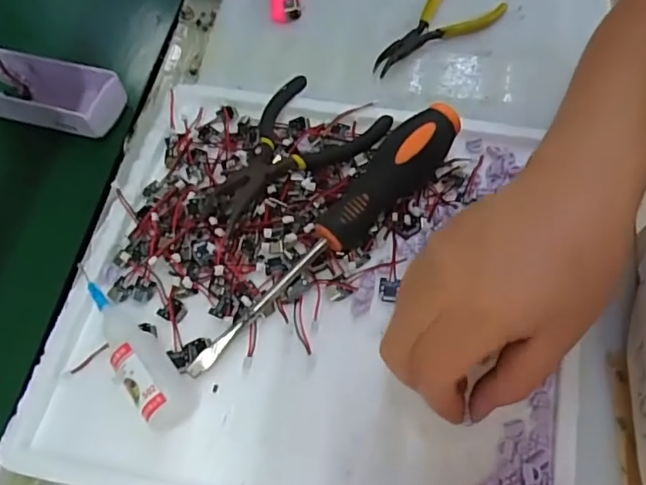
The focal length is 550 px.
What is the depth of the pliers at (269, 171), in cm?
33.0
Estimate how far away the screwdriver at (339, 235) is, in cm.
30.0
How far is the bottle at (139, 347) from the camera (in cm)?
28.3
